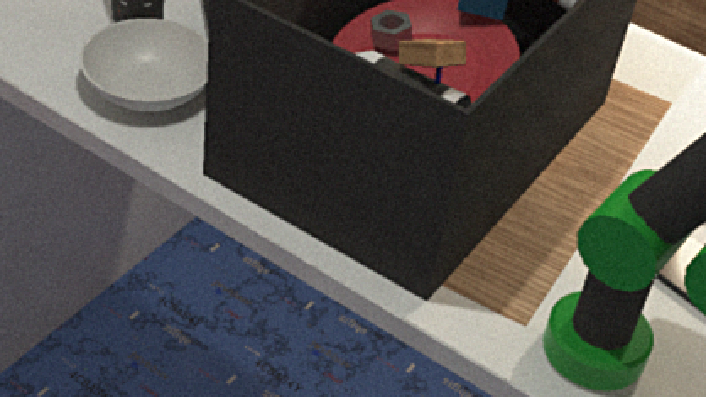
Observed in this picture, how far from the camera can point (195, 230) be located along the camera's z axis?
2246mm

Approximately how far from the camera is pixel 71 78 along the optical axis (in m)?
1.316

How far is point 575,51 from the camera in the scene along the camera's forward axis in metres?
1.178

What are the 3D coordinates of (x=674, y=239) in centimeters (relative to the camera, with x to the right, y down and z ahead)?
(24.8, 3.1, 97.5)

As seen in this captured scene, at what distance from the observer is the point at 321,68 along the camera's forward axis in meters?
1.057

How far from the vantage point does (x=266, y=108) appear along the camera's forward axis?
112.5 centimetres

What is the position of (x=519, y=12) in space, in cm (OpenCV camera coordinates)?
(18.3, -20.5, 138.0)

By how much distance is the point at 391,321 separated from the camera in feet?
3.725

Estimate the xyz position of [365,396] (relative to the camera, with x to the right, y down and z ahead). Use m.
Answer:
(0.020, 0.315, 2.020)

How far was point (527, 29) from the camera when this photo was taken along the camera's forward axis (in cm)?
138.6

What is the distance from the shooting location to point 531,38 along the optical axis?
1.389 m

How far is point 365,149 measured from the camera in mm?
1079

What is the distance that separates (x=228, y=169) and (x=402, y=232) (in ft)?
0.644
